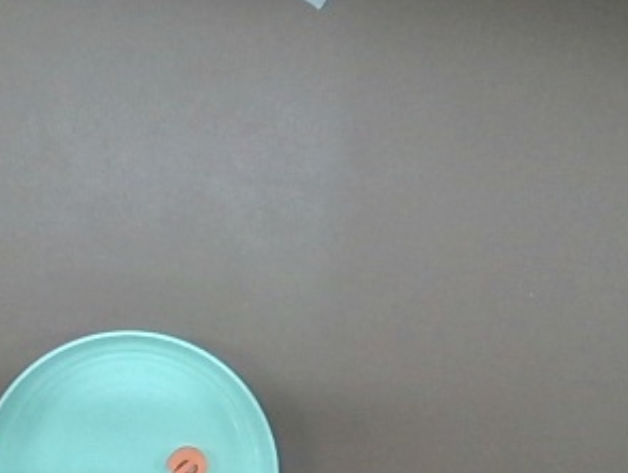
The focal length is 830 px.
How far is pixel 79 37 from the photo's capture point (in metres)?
0.548

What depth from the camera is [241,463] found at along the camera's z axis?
1.804 ft

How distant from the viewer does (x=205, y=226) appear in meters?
0.560

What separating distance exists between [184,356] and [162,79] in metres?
0.186

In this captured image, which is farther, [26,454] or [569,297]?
[569,297]

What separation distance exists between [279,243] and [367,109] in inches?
4.30

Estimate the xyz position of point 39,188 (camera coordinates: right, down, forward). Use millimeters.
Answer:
(-184, -32, 540)

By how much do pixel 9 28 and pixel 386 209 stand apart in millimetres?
280

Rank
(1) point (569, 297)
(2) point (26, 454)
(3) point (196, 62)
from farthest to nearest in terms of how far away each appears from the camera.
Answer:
(1) point (569, 297), (3) point (196, 62), (2) point (26, 454)

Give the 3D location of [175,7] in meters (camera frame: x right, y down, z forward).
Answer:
(-0.093, -0.152, 0.560)

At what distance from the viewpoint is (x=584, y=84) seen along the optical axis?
0.609 m

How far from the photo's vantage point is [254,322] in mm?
564

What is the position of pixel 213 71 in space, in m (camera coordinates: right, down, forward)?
(-0.068, -0.110, 0.563)

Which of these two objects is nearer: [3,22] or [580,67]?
[3,22]

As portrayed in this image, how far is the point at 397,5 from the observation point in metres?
0.587

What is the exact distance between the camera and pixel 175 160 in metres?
0.557

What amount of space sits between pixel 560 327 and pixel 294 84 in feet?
0.831

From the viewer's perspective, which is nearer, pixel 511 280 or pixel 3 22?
pixel 3 22

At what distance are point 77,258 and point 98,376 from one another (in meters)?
0.080

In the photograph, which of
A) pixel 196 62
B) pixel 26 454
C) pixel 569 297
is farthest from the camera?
pixel 569 297

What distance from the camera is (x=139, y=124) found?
1.815ft

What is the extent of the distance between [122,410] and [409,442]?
7.96 inches

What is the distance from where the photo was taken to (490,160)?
0.596 m
